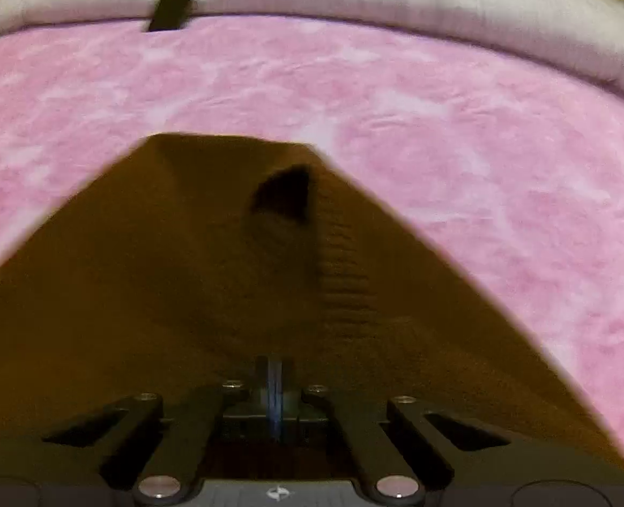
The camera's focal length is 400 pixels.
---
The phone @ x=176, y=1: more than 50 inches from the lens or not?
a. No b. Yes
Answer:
a
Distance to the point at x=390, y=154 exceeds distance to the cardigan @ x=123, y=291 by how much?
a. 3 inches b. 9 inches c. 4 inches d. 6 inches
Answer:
d
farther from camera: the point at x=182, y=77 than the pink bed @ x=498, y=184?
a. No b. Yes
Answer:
b
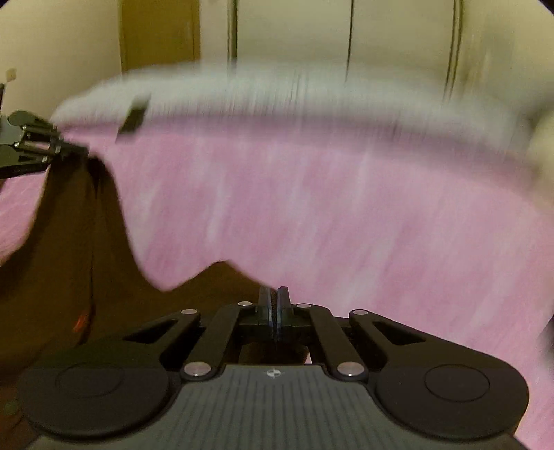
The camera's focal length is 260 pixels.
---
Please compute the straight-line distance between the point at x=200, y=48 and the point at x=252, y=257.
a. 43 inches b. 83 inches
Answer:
b
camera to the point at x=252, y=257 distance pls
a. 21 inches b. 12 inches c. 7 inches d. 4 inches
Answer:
b
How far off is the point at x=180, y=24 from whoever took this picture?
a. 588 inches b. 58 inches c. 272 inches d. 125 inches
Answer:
b
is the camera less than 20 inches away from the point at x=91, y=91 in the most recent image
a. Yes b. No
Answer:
b
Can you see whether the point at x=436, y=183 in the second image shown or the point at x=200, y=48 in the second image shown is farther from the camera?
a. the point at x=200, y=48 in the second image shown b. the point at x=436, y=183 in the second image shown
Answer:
a
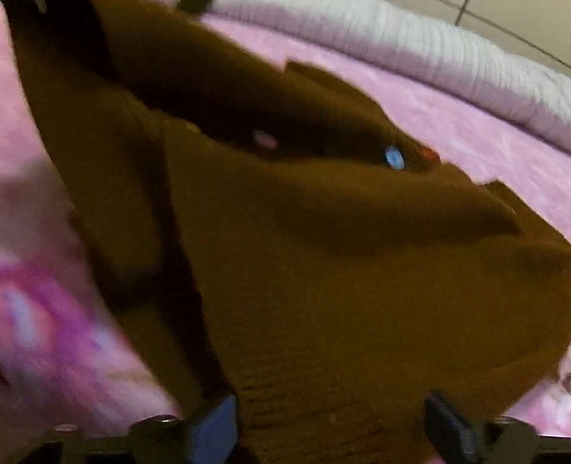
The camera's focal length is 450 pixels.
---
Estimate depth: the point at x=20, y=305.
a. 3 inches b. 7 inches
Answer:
b
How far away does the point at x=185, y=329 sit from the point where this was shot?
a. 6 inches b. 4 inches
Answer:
a
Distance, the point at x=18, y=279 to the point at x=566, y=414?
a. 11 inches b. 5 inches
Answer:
a
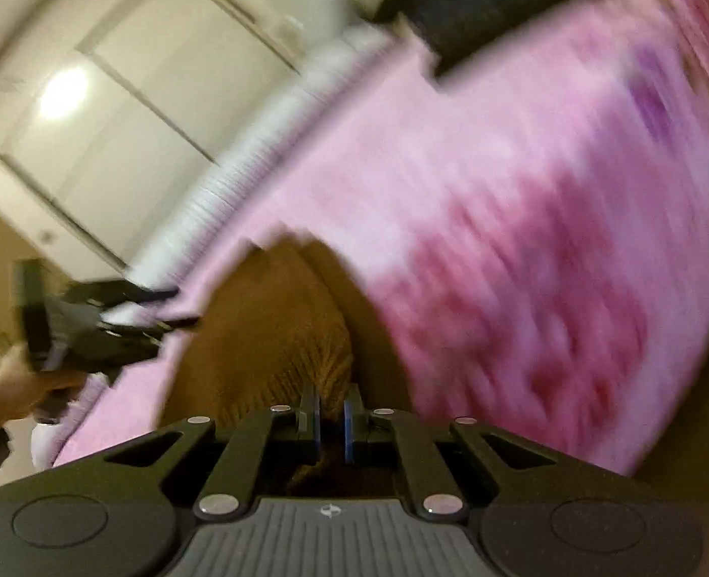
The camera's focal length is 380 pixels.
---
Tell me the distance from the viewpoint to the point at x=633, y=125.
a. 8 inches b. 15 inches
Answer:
a
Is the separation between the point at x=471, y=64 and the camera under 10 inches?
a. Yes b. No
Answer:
b
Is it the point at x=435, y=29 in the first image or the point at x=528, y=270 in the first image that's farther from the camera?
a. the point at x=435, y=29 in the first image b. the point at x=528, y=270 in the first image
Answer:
a
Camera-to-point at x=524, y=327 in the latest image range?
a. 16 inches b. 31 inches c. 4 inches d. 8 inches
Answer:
d
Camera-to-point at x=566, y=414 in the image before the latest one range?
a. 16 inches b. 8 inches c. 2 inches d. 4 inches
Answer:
b
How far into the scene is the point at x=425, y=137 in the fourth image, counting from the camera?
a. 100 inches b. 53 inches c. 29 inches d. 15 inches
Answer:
d
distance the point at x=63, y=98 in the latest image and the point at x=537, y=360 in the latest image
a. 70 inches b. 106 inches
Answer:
b
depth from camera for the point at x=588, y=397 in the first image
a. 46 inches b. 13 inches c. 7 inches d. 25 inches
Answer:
c
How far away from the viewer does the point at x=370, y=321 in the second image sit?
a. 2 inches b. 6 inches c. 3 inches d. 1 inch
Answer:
c
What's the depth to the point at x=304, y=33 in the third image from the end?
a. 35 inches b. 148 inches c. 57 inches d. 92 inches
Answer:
c
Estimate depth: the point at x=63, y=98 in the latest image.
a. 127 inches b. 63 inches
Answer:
b
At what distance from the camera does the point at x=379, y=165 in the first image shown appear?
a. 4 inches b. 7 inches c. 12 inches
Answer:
c
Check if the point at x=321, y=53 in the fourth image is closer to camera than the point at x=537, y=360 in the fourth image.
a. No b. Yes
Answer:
a
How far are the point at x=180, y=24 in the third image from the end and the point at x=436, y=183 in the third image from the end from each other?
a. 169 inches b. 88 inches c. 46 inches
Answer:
b
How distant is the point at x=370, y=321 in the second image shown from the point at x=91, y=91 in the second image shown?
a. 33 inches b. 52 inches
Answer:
b
